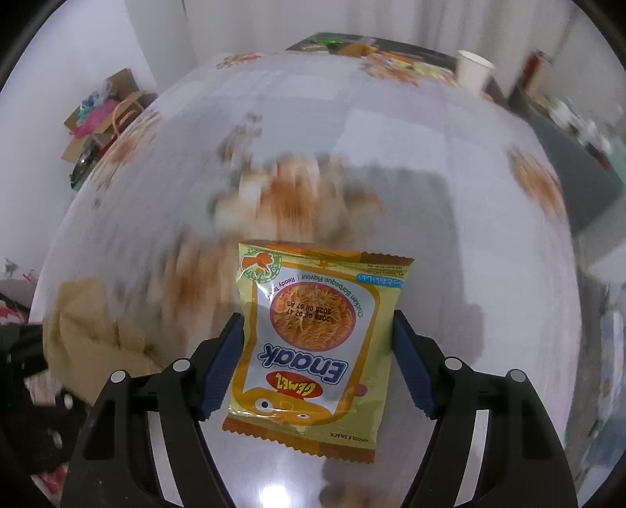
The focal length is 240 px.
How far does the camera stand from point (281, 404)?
0.085 m

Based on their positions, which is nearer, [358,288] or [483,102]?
[358,288]

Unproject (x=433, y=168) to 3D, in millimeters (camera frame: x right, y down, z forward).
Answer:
(96, -72, 174)

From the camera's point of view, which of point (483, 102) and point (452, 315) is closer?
point (452, 315)

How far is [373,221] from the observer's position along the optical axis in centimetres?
15.2

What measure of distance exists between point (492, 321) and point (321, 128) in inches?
8.15

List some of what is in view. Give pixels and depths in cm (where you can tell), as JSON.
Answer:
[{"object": "white paper cup", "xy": [473, 72]}, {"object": "yellow Enaak noodle snack packet", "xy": [317, 344], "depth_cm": 9.5}]

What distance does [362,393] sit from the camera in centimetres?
8.8

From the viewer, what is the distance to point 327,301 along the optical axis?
0.332 feet

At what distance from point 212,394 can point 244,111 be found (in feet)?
0.852

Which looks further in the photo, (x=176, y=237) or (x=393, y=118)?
(x=393, y=118)

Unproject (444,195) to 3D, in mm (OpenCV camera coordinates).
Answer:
(96, -46, 162)

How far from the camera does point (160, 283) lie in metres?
0.139

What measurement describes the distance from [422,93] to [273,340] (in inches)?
12.77

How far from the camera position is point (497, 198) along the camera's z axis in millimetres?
165

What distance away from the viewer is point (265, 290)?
0.108m

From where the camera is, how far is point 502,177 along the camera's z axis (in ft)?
0.585
